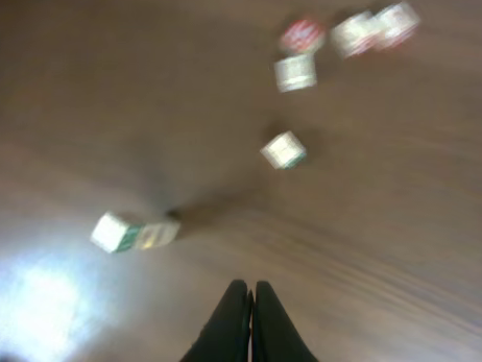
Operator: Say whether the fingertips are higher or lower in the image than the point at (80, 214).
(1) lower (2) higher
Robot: 1
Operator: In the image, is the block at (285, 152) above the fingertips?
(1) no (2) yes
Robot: 2
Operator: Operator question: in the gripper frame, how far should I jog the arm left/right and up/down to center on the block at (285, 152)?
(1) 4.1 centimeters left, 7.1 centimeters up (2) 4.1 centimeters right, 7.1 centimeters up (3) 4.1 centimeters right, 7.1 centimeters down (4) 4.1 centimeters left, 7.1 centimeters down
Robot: 3
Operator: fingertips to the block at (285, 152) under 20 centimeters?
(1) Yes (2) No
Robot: 2
